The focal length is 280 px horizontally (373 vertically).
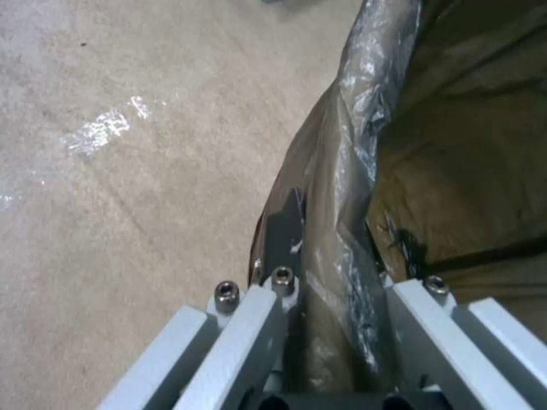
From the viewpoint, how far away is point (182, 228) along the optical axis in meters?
0.477

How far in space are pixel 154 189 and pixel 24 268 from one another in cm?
19.0

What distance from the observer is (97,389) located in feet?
1.120

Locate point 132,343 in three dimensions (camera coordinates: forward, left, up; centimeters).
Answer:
(37.6, 19.2, -13.7)

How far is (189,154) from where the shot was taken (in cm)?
54.4

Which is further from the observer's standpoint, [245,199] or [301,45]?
[301,45]

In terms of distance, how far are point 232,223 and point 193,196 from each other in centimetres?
8.1

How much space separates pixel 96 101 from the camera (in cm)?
50.5

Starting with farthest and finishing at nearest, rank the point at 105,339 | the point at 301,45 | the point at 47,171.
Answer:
1. the point at 301,45
2. the point at 47,171
3. the point at 105,339

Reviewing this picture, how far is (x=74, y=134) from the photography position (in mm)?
463

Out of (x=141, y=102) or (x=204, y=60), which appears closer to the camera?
(x=141, y=102)

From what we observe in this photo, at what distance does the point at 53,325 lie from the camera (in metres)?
0.352

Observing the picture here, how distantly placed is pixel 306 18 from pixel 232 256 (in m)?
0.738

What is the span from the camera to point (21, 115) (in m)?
0.439

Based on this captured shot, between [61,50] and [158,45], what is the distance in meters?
0.181

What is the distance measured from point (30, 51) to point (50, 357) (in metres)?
0.410

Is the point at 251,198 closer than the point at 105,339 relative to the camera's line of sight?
No

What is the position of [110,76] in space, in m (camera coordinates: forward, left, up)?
(0.538, 0.317, 0.194)

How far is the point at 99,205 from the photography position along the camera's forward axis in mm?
434

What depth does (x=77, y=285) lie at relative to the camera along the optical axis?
0.381 metres

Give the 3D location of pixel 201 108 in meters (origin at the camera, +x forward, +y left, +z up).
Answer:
(0.602, 0.155, 0.164)

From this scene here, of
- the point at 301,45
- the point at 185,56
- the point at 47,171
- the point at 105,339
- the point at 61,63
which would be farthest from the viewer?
the point at 301,45

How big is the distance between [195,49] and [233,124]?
0.595 ft
